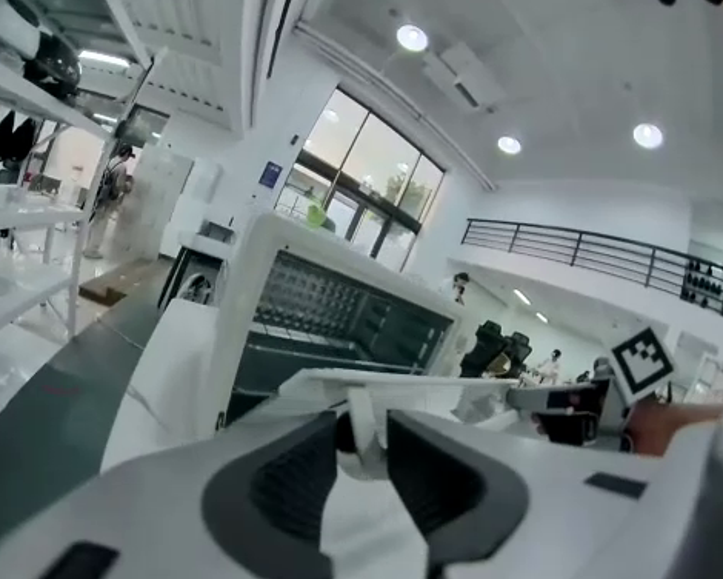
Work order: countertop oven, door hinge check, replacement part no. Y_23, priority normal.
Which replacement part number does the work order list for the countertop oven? Part no. Y_23
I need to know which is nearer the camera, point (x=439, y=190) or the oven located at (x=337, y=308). oven located at (x=337, y=308)
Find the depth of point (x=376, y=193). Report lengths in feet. 17.1
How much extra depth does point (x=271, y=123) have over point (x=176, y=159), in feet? 2.5
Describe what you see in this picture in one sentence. My two dark gripper fingers are around a pale handle-like piece in front of a white, oven-like appliance, in a bright, high-ceilinged room with shelves, large windows, a railed balcony and a few people in the background.
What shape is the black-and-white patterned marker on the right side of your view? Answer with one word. Square
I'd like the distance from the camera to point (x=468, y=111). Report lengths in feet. 13.9
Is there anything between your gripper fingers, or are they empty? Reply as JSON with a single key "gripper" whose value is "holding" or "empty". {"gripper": "holding"}
